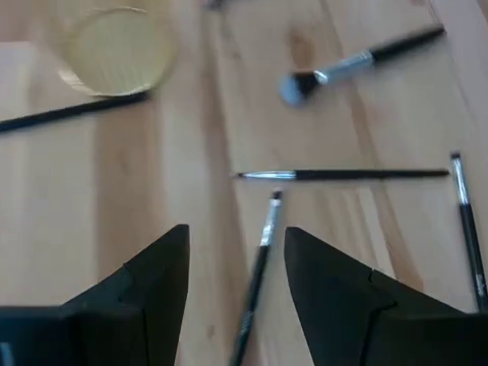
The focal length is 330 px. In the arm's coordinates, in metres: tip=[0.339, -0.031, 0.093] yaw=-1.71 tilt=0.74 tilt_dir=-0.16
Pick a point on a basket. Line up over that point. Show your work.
Basket: at (115, 49)
Spot straight below the gripper: (228, 276)
Offset right in the image ≈ -0.078 m
Offset up in the image ≈ 0.152 m
Image right, in the arm's axes = (cos(yaw), sin(yaw)) = (cos(-1.71), sin(-1.71)) = (-0.139, -0.990)
Image up, in the arm's axes = (-sin(yaw), cos(yaw)) = (0.990, -0.139)
Move = offset right · image right + offset up · image up = -0.078 · (-0.139, -0.990) + 0.152 · (0.990, -0.139) = (0.161, 0.056) m
New position = tip + move = (0.339, -0.031) + (0.161, 0.056) = (0.500, 0.025) m
Distance to move = √(0.161² + 0.056²) = 0.170 m
Lined up before moving (within 0.02 m)? 0.170 ≥ 0.02, so no
